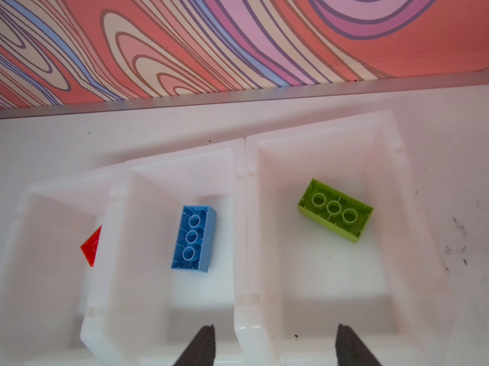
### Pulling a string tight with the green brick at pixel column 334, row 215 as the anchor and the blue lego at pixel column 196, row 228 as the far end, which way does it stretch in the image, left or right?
Left.

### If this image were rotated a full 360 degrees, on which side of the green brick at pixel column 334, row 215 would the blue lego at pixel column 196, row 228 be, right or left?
Left.

